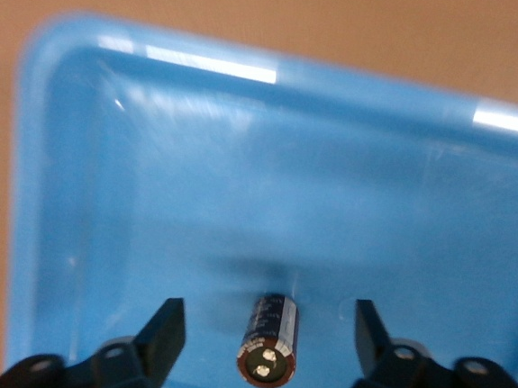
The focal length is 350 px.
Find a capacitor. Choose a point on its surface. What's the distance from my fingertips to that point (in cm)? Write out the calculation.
Where the fingertips would meet: pixel (269, 323), depth ≈ 16.4 cm
Capacitor: pixel (268, 336), depth ≈ 17.2 cm
Ahead = object depth - fingertip depth = 17.2 - 16.4 = 0.8 cm
Right of the fingertips ≈ -0.1 cm
Down from the fingertips ≈ 0.9 cm
Straight-line distance = sqrt(ahead^2 + right^2 + down^2) = sqrt(0.8^2 + (-0.1)^2 + 0.9^2) = 1.2 cm
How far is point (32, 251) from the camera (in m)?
0.19
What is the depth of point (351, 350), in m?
0.22
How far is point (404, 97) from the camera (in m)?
0.16
